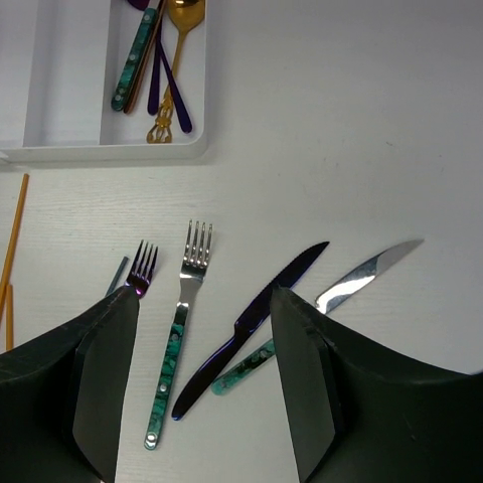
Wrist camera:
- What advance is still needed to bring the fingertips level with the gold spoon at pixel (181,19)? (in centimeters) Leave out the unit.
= 36.1
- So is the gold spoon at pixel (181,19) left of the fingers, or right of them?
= left
